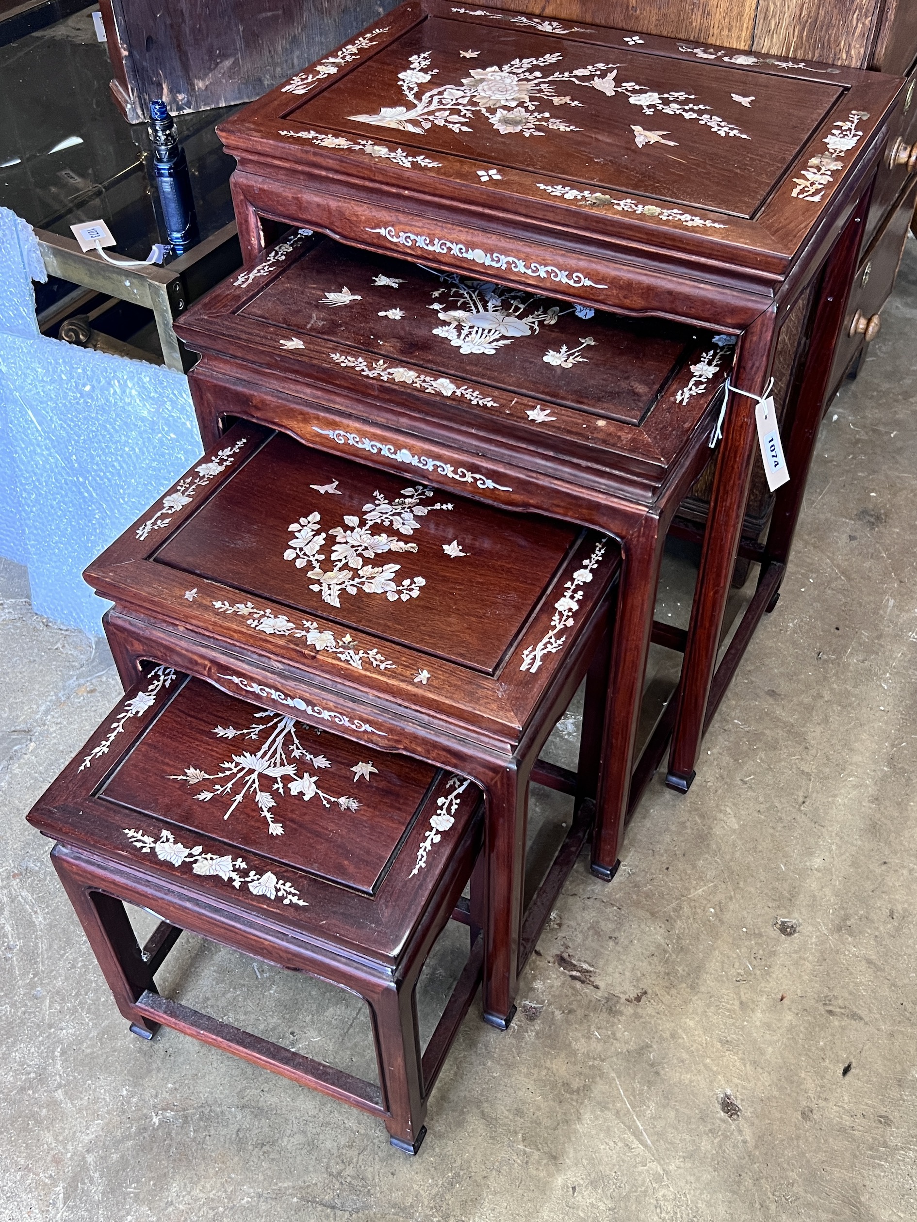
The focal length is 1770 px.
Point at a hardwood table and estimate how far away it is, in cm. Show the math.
Pixel: (471, 400)
Opposite edges: (207, 297), (691, 483)
Span in the image = sqrt((691 - 207)**2 + (483 - 297)**2) = 519 px
Physical span ~ 47.5 cm
Distance = focal length * physical span / span in the image = 1770 * 47.5 / 519 = 162.0 cm
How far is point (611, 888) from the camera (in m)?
1.893
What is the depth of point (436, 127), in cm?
168.9
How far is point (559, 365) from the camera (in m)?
1.629
